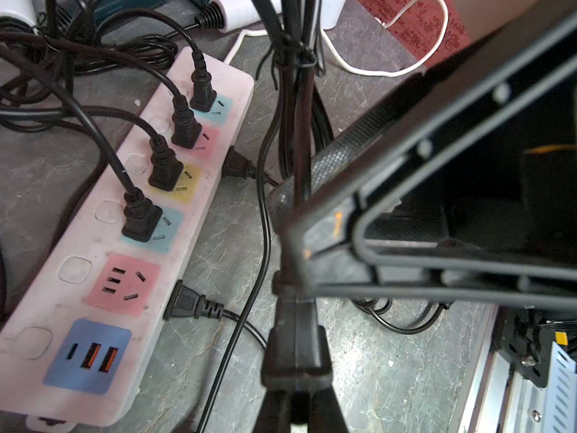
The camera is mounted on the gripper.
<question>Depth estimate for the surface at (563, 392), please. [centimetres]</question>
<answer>28.8</answer>
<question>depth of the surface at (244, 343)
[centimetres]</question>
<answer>21.7</answer>
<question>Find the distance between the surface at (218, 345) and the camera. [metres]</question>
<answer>0.211</answer>
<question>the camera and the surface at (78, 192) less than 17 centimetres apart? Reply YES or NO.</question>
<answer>NO</answer>
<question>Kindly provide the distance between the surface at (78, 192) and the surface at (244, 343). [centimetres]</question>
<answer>18.0</answer>
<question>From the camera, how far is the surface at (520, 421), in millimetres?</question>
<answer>259</answer>
